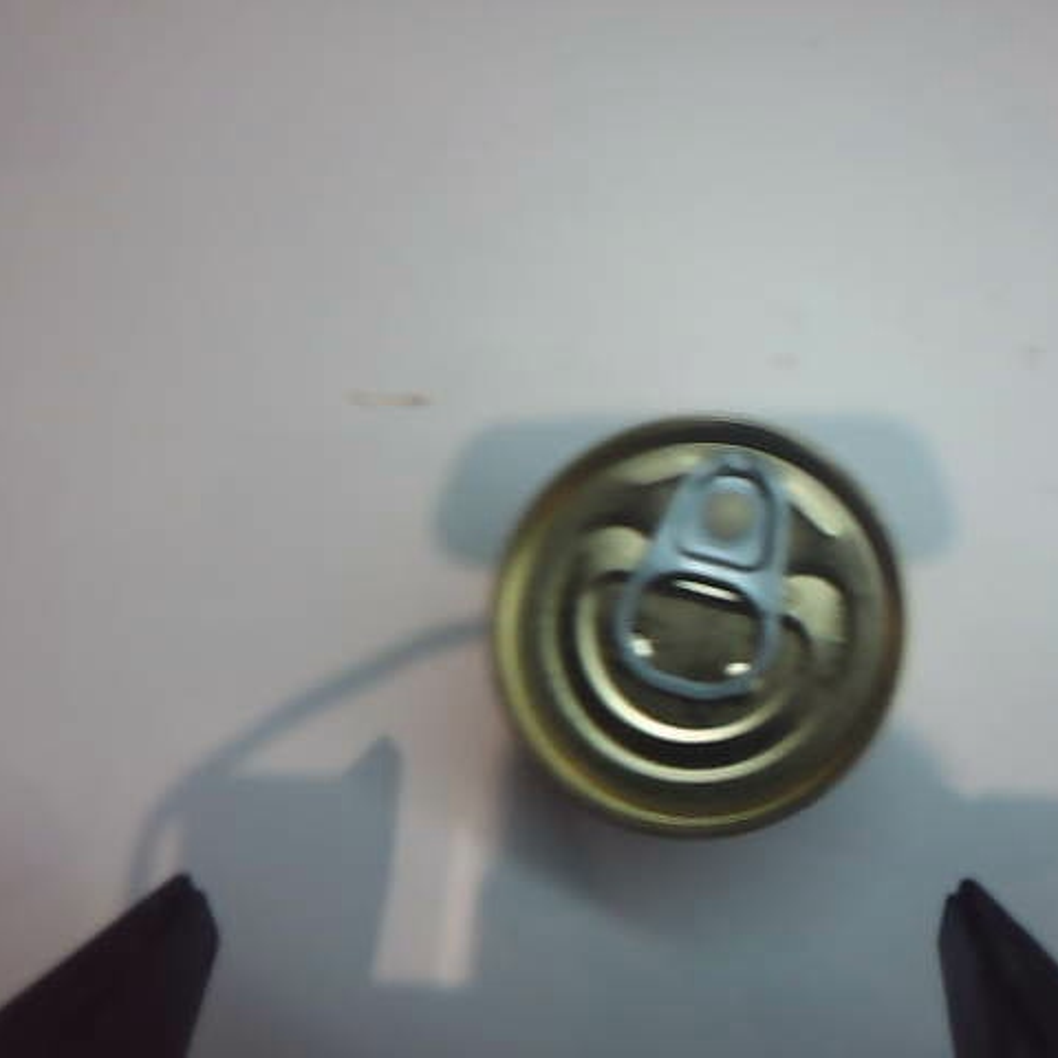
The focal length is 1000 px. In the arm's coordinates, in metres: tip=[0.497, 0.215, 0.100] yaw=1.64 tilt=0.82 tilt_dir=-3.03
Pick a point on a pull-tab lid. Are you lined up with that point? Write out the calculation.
Pull-tab lid: at (699, 629)
Spot straight below the gripper: (637, 870)
Error right in the image ~ 0.010 m
Error up in the image ~ 0.031 m
Image right, in the arm's axes = (cos(yaw), sin(yaw)) = (cos(1.64), sin(1.64)) = (-0.069, 0.998)
Image up, in the arm's axes = (-sin(yaw), cos(yaw)) = (-0.998, -0.069)
Move = error right * image right + error up * image up = 0.010 * (-0.069, 0.998) + 0.031 * (-0.998, -0.069) = (-0.032, 0.008) m
Target = tip + move = (0.497, 0.215) + (-0.032, 0.008) = (0.465, 0.223) m
Length of the move = sqrt((-0.032)**2 + 0.008**2) = 0.033 m
Lined up (within 0.02 m)? 0.033 >= 0.02, so no
